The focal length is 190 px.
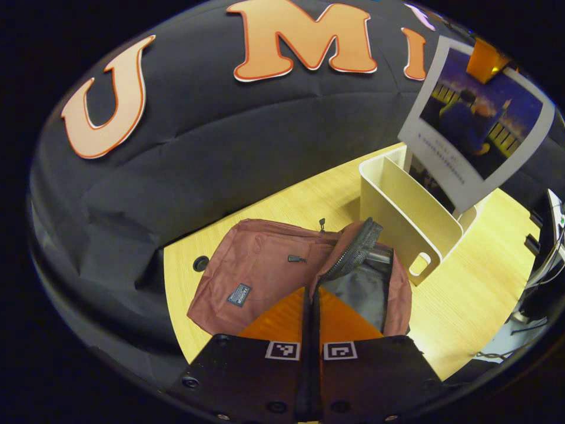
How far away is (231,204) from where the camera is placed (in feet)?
1.666

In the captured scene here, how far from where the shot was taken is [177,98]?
24.4 centimetres

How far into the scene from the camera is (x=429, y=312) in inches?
8.96

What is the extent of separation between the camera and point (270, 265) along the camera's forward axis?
34.0 centimetres

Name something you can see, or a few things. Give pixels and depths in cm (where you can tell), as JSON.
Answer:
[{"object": "dark blue night-scene cover", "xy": [475, 126]}, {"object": "maroon fabric schoolbag", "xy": [260, 270], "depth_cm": 33.6}, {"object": "light wooden table", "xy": [460, 300]}, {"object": "black cloth wall", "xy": [196, 153], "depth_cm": 35.4}]

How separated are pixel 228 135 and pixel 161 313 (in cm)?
52.7

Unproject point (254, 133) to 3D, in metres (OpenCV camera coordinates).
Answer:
(-0.065, -0.193, 0.378)

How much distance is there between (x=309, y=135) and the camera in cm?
44.2

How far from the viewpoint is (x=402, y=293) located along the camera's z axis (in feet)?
0.747

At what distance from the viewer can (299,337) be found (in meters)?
0.075

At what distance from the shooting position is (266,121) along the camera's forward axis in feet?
1.193

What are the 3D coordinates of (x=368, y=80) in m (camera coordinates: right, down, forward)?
(0.202, -0.388, 0.331)

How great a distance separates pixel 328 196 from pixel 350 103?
0.982ft

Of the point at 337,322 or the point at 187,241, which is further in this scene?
the point at 187,241

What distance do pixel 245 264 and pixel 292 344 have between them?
29.7 centimetres

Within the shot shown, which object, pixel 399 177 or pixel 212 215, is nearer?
pixel 399 177

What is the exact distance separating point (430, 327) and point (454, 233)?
214mm

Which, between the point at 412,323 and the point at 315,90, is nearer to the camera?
the point at 412,323
